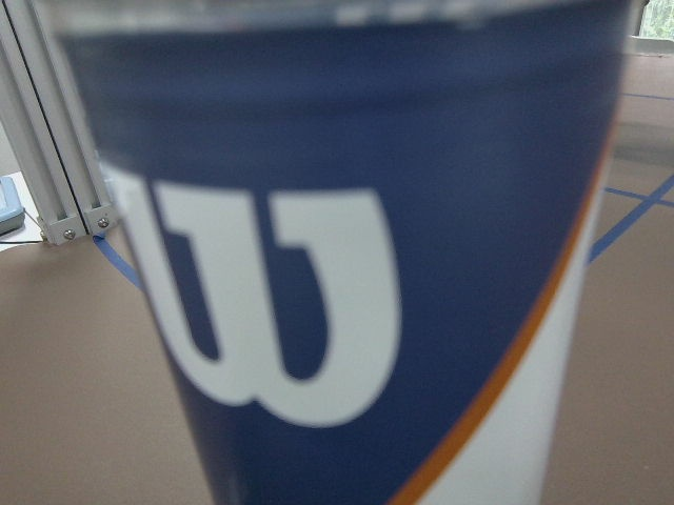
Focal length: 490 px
The estimated depth of pixel (326,279) from the camera is 12 centimetres.
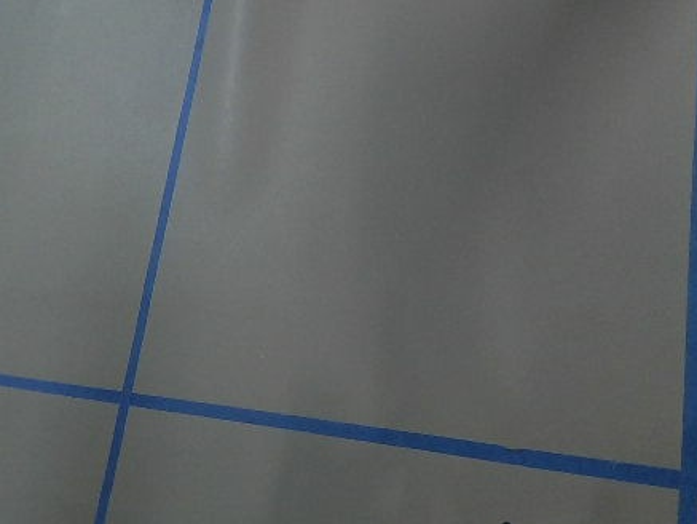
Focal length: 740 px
The estimated depth of pixel (161,480) from the camera is 54 centimetres.
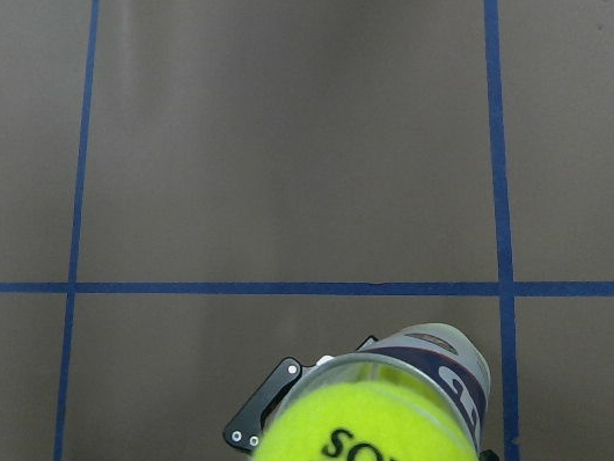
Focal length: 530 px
The estimated depth of pixel (402,5) from the camera is 44 centimetres.
